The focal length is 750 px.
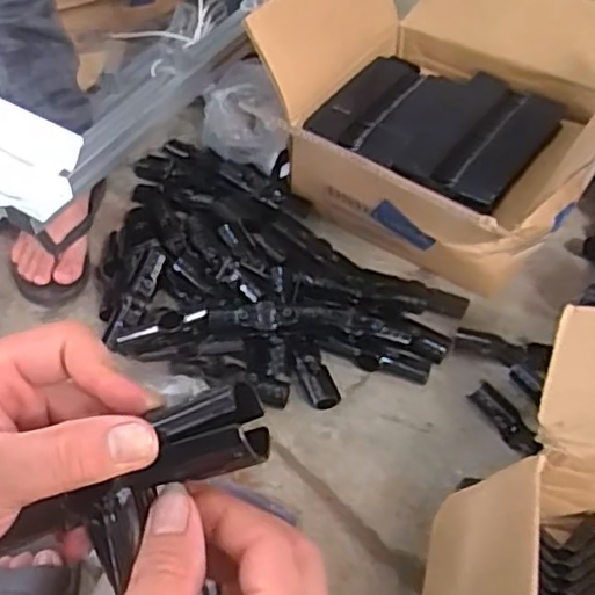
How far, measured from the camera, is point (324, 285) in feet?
2.924

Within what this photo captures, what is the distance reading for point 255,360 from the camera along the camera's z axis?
0.845 m

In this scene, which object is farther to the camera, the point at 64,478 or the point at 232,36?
the point at 232,36

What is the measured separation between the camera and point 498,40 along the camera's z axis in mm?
1076

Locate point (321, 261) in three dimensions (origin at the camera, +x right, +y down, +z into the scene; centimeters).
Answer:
(2.9, -4.4, 91.8)

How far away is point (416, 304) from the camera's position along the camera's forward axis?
899 mm

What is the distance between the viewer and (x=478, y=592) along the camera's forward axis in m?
0.627

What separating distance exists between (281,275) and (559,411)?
0.335m

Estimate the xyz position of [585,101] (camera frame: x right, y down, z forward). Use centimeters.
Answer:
(37.5, -25.8, 101.4)

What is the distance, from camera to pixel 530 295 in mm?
967

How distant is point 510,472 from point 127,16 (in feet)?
3.383

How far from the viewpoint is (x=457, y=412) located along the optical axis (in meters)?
0.848

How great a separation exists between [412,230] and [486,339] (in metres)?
0.156

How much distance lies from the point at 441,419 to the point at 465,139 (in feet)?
1.216

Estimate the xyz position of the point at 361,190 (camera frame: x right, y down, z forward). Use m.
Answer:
(0.075, -0.127, 0.899)

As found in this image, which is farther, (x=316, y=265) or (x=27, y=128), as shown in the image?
(x=316, y=265)

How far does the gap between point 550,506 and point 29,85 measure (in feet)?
2.432

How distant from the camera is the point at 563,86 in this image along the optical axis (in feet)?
3.381

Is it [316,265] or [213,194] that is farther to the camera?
[213,194]

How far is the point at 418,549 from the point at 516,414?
201 mm

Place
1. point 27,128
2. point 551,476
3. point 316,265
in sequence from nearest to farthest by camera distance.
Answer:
1. point 551,476
2. point 27,128
3. point 316,265

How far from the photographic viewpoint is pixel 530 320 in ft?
3.066

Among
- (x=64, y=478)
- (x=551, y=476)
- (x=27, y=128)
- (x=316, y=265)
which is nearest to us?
(x=64, y=478)
